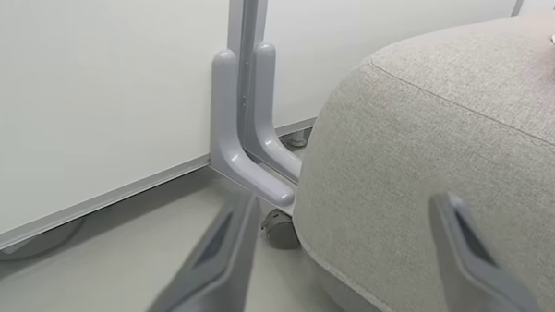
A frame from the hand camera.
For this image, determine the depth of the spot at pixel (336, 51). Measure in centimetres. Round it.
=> about 84 centimetres
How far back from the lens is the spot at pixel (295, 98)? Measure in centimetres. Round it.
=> about 82 centimetres
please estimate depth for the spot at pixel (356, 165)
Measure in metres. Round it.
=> about 0.41 metres
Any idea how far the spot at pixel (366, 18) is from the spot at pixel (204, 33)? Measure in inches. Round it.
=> about 14 inches
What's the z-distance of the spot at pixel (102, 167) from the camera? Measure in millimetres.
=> about 598 millimetres
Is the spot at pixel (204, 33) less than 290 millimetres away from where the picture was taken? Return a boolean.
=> false
